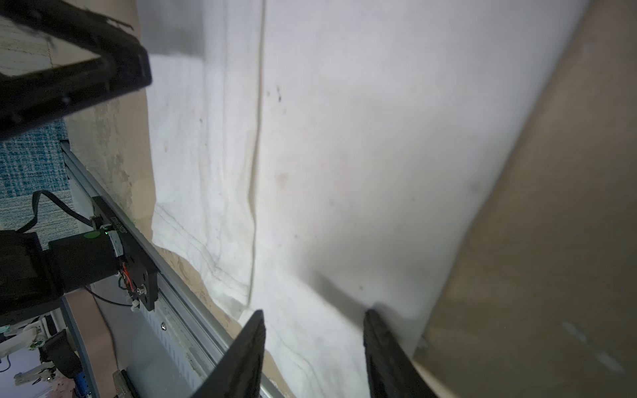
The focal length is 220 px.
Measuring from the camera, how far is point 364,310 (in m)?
0.101

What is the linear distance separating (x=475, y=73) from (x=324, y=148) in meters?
0.052

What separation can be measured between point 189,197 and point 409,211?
15.5 centimetres

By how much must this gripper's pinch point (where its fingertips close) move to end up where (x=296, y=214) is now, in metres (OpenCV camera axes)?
(-0.008, -0.043, 0.016)

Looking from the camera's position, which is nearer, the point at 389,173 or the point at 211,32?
the point at 389,173

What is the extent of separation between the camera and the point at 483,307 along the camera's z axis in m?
0.074

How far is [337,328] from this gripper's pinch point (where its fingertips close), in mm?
26

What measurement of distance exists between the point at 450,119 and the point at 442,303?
0.197 ft

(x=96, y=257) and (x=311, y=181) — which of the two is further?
(x=96, y=257)

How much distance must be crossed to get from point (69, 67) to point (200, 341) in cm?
22.9

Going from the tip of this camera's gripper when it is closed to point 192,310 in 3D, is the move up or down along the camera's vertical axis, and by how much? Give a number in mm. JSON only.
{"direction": "down", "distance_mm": 57}

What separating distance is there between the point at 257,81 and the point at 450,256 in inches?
4.11

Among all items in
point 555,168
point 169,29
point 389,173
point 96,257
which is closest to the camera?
point 555,168

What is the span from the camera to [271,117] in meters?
0.104

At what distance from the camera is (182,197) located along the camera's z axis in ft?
0.574

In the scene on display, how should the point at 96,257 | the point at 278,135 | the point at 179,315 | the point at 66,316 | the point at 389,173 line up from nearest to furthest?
the point at 389,173
the point at 278,135
the point at 179,315
the point at 96,257
the point at 66,316

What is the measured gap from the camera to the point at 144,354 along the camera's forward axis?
0.371 meters

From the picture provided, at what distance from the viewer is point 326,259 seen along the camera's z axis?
10.7cm

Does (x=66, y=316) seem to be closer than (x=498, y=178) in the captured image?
No

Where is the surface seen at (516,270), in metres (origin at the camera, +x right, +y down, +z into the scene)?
(0.060, 0.021, 0.067)

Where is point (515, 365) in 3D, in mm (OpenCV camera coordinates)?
(65, 51, 72)

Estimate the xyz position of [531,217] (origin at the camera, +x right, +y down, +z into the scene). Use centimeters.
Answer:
(6.1, 0.5, 6.2)

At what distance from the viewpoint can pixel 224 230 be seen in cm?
14.7

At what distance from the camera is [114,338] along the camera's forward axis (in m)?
0.517

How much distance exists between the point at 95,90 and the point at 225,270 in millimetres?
115

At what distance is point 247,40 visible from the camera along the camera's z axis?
103 mm

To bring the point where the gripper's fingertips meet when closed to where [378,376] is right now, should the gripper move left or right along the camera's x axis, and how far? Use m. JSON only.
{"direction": "right", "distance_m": 0.024}
